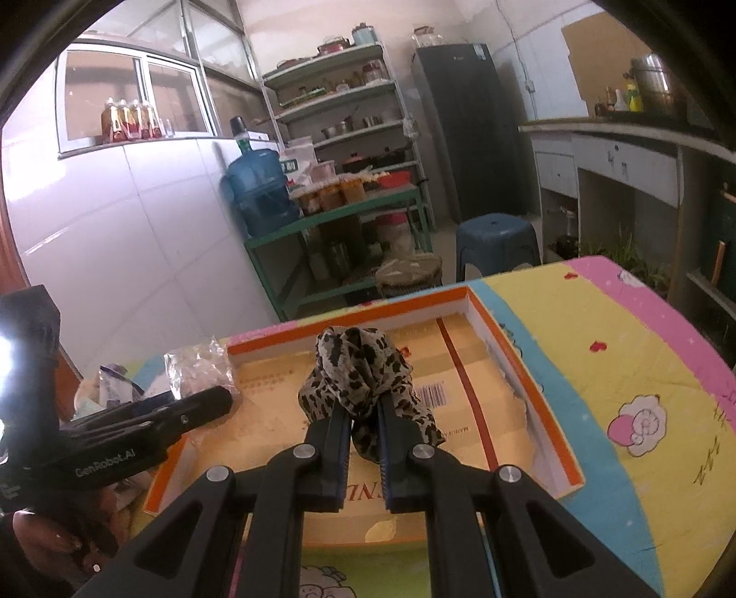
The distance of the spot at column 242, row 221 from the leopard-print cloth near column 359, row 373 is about 133 cm.
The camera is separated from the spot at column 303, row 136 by 200 cm.
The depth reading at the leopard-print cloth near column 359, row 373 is 10 cm.
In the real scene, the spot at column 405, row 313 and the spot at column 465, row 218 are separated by 197 cm, point to point.
